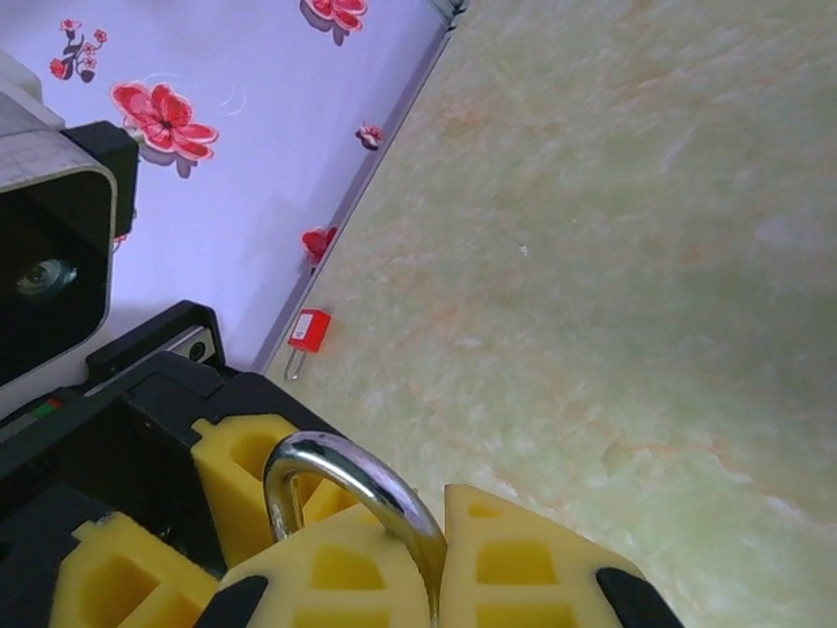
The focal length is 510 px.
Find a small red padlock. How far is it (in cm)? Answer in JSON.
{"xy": [311, 321], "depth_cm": 57.0}
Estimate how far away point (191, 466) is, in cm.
10.9
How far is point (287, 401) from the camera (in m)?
0.12
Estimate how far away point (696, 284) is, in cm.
30.3
